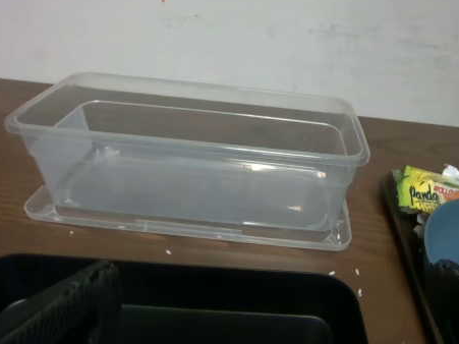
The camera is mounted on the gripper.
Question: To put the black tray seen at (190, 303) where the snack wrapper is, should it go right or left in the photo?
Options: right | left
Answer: right

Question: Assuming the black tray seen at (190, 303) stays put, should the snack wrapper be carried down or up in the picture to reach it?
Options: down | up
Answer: down

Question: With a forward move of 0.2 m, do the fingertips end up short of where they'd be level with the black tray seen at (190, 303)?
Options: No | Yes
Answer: No

